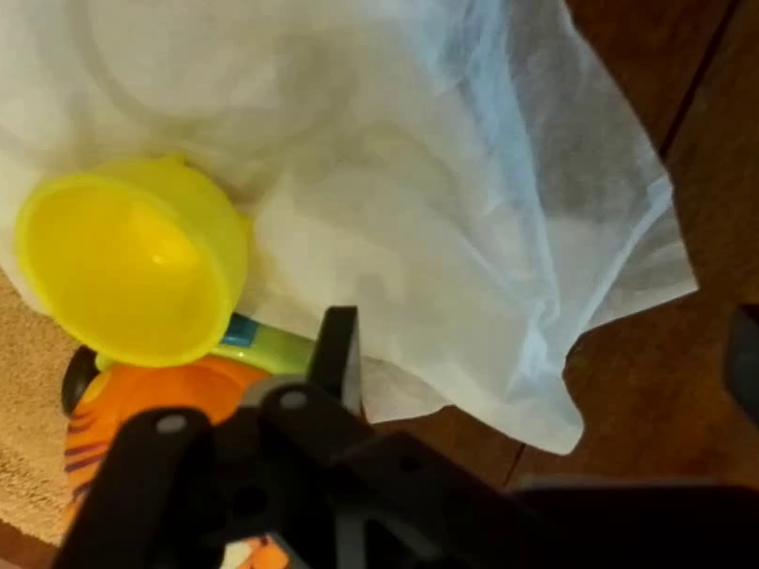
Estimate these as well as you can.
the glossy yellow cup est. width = 62 mm
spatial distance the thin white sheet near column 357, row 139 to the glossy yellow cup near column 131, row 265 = 76 mm
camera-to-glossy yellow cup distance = 196 mm
